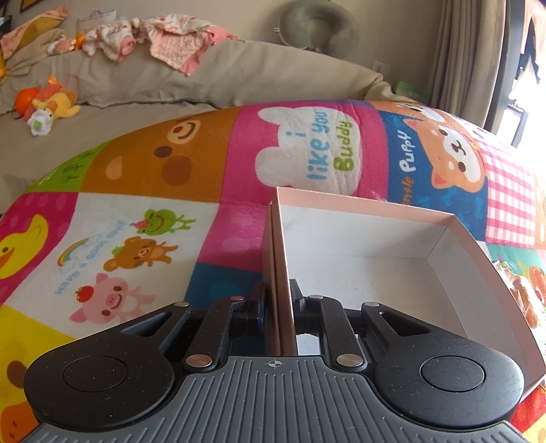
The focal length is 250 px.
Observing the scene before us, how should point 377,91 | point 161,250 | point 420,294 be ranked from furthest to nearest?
1. point 377,91
2. point 161,250
3. point 420,294

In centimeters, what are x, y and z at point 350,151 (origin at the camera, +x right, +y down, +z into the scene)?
(9.4, -9.0, 29.6)

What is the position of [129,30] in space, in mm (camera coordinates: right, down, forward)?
(-562, -762, 657)

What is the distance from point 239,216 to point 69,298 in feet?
0.61

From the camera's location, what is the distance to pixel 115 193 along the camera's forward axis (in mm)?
268

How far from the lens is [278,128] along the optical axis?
0.981ft

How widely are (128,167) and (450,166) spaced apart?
43.8 cm

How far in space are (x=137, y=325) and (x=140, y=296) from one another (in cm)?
11.4

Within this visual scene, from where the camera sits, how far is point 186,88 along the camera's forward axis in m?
0.82

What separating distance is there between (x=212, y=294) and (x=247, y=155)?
0.561 feet

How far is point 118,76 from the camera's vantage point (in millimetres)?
776

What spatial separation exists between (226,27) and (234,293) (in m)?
1.12

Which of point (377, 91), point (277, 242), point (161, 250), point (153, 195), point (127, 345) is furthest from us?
point (377, 91)

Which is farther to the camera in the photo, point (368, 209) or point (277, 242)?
point (368, 209)

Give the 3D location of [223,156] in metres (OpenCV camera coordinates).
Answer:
(-0.059, -0.080, 0.287)

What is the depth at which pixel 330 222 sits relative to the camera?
0.20 m

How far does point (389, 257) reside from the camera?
0.23 m

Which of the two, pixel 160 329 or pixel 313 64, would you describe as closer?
pixel 160 329

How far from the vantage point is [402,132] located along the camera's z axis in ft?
1.02

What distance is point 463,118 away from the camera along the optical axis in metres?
0.62

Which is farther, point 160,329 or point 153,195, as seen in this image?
point 153,195

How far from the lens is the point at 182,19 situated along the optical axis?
695 mm

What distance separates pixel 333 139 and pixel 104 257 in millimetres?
288
